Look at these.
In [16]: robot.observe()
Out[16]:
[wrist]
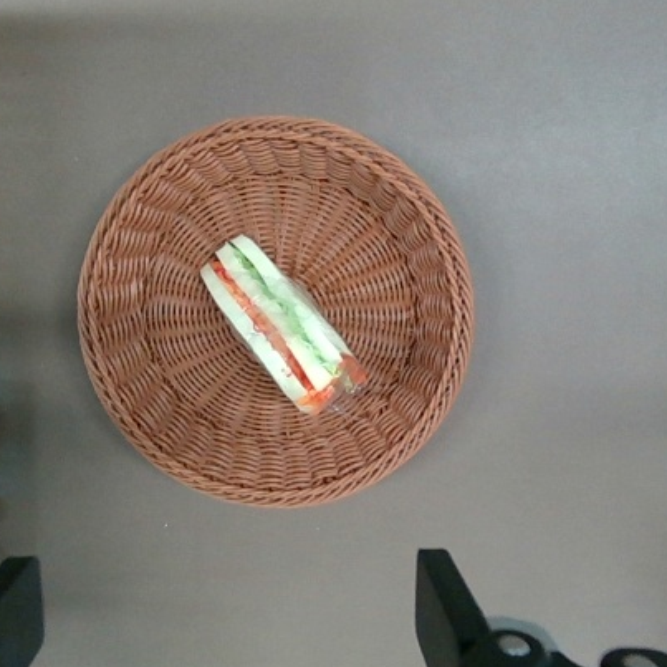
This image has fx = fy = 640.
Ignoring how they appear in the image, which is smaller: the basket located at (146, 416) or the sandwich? the sandwich
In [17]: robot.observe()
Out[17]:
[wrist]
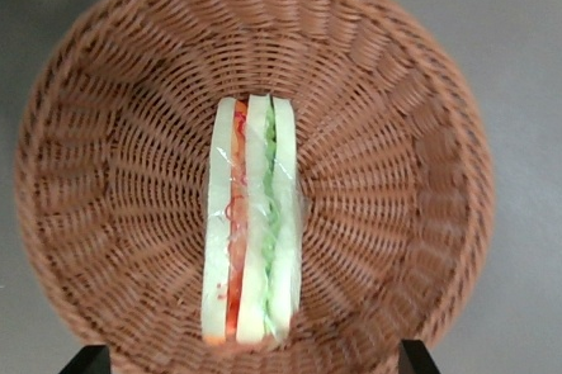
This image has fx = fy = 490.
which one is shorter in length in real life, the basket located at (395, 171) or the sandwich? the sandwich
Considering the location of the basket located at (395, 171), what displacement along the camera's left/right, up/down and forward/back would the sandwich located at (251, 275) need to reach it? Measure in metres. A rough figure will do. right 0.09 m / up 0.06 m / forward 0.08 m
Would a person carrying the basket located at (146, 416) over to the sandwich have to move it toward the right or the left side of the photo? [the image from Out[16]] right
